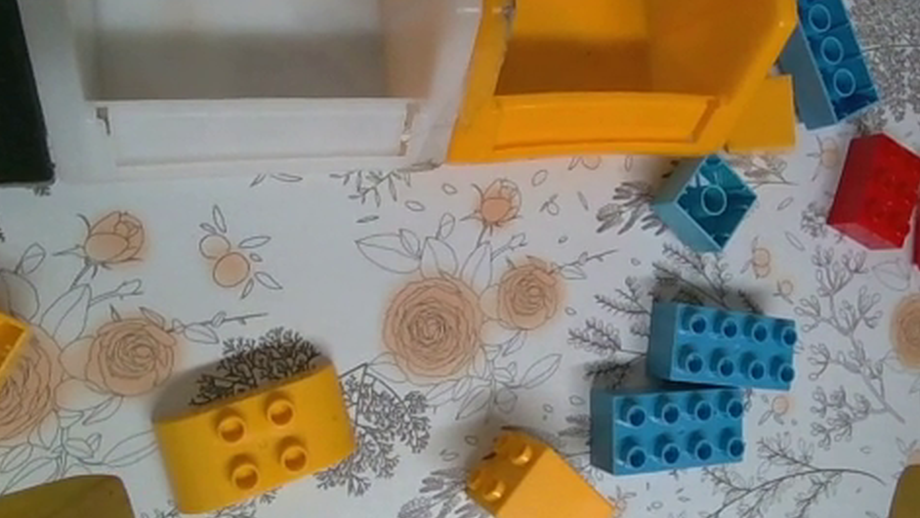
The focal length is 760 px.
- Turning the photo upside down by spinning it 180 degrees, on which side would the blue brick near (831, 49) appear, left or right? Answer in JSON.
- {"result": "left"}
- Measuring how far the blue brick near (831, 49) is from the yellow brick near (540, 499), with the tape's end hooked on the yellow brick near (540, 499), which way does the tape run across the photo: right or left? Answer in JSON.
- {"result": "right"}
